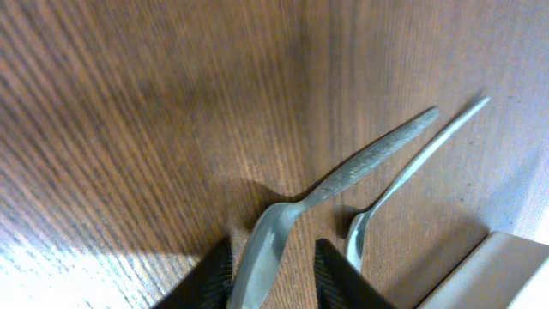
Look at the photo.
| the thin metal utensil at (357, 230) side-to-side offset | 39 mm to the right |
| tool tip to the thin metal utensil at (357, 230) along axis | 32 mm |
